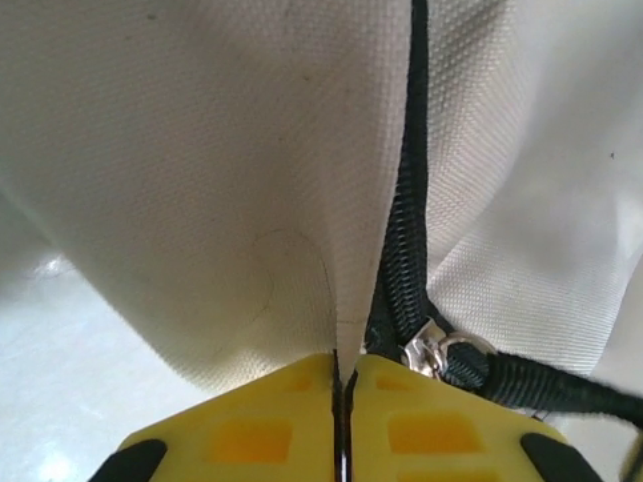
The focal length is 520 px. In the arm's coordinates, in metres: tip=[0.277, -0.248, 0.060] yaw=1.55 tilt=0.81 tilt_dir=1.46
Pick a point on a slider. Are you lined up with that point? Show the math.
Slider: at (430, 350)
Spot straight below the gripper: (279, 327)
Error right in the image ≈ 0.019 m
Error up in the image ≈ -0.004 m
Image right, in the arm's axes = (cos(yaw), sin(yaw)) = (cos(1.55), sin(1.55)) = (0.021, 1.000)
Image up, in the arm's axes = (-sin(yaw), cos(yaw)) = (-1.000, 0.021)
Move = error right · image right + error up · image up = 0.019 · (0.021, 1.000) + (-0.004) · (-1.000, 0.021) = (0.004, 0.019) m
Target = tip + move = (0.277, -0.248) + (0.004, 0.019) = (0.281, -0.229) m
Length of the move = √(0.004² + 0.019²) = 0.019 m
Lined up (within 0.02 m)? 0.019 < 0.02, so yes
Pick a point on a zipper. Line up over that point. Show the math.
Zipper: at (414, 135)
Spot straight below the gripper: (279, 327)
Error right in the image ≈ 0.019 m
Error up in the image ≈ 0.040 m
Image right, in the arm's axes = (cos(yaw), sin(yaw)) = (cos(1.55), sin(1.55)) = (0.021, 1.000)
Image up, in the arm's axes = (-sin(yaw), cos(yaw)) = (-1.000, 0.021)
Move = error right · image right + error up · image up = 0.019 · (0.021, 1.000) + 0.040 · (-1.000, 0.021) = (-0.040, 0.020) m
Target = tip + move = (0.277, -0.248) + (-0.040, 0.020) = (0.237, -0.228) m
Length of the move = √((-0.040)² + 0.020²) = 0.045 m
Lined up to begin with (within 0.02 m)? 0.045 ≥ 0.02, so no
